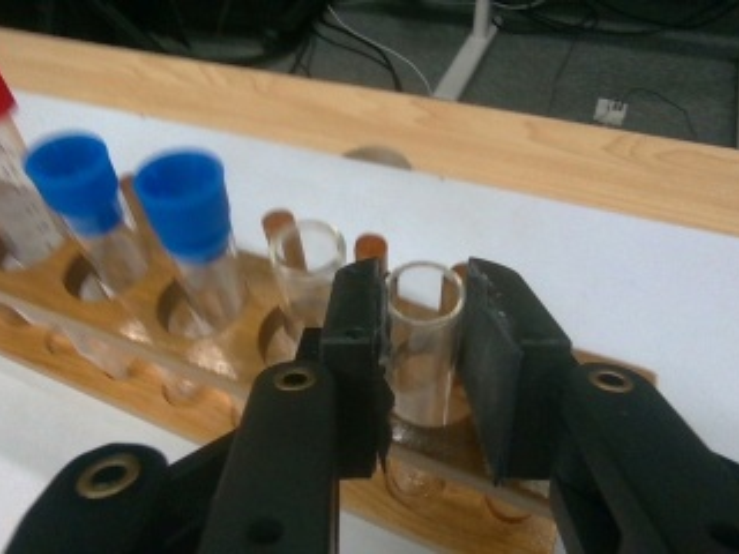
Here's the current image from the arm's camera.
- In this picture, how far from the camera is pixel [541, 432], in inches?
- Approx. 3 inches.
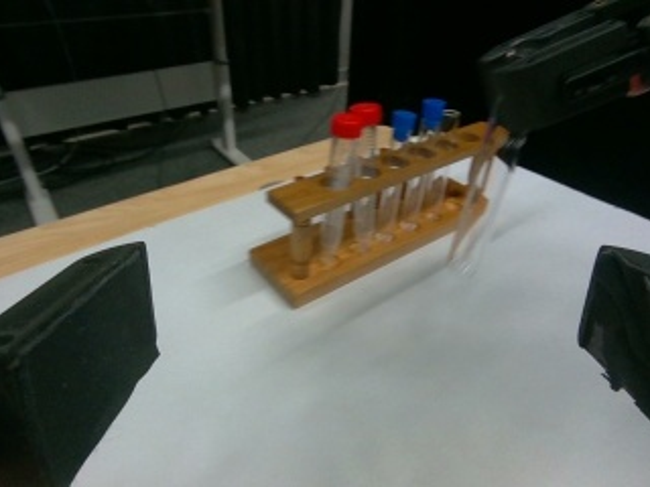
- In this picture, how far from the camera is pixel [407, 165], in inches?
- Approx. 14 inches.
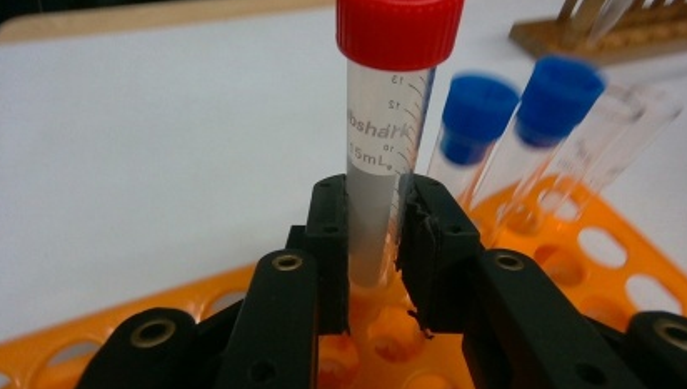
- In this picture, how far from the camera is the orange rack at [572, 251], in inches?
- Approx. 5 inches.
